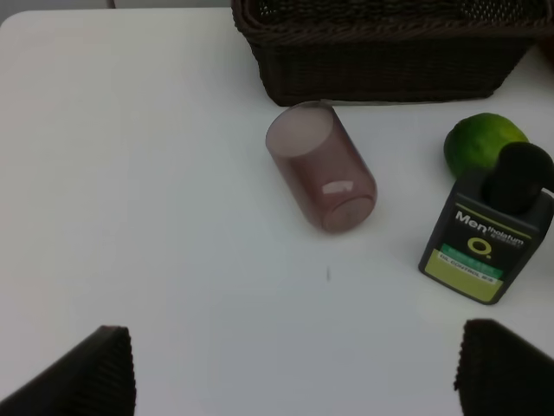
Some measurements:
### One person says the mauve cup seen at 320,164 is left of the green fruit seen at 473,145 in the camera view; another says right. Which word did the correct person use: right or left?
Left

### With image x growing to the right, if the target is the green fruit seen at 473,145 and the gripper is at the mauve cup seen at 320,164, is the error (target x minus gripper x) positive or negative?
Positive

